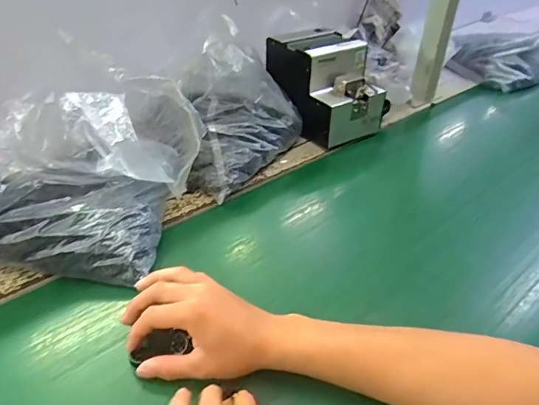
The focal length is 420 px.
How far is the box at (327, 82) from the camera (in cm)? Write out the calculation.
Opposite edges: (304, 30), (349, 142)
Physical size ≈ 20.9 cm
Apparent size = √((349 − 304)² + (142 − 30)²) = 121 px
Distance from the camera = focal length × physical size / apparent size = 420 × 20.9 / 121 = 72.5 cm
